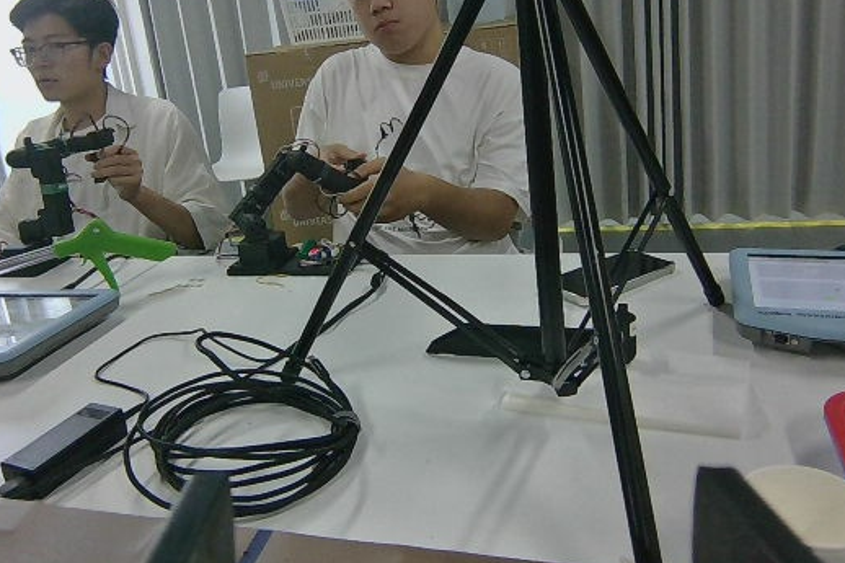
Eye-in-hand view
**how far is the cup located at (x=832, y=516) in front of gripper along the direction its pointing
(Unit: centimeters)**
25.1

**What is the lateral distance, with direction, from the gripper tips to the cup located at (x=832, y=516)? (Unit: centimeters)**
22.8 right

